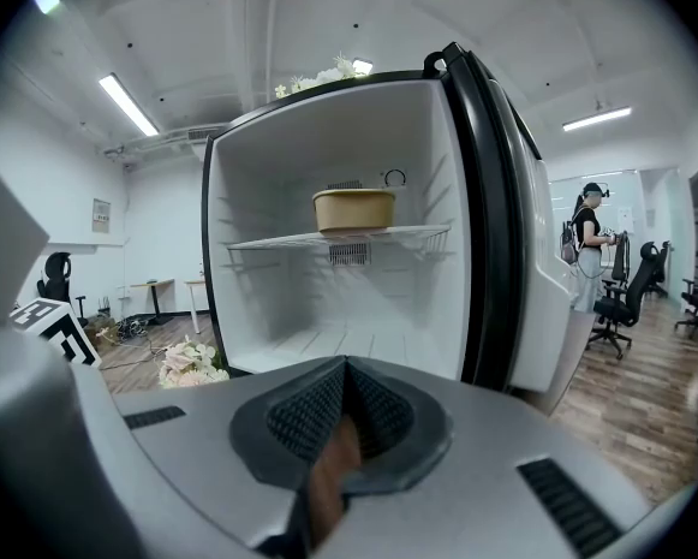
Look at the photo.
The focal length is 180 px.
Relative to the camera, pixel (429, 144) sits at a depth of 8.8 inches.
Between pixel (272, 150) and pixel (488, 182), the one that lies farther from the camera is pixel (272, 150).
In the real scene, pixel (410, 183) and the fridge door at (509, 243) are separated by 11.5 inches, point to point.
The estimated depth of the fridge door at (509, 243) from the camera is 5.2 inches.
